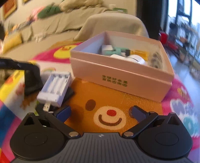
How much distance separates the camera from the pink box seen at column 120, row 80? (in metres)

0.166 metres

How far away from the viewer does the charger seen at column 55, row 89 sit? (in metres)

0.162 metres

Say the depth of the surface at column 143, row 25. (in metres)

0.324 metres

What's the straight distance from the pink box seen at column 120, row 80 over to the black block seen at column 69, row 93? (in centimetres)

9.9 centimetres

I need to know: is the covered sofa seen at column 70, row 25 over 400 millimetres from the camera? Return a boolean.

True

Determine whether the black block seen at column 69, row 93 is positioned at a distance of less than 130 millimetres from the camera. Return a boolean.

False

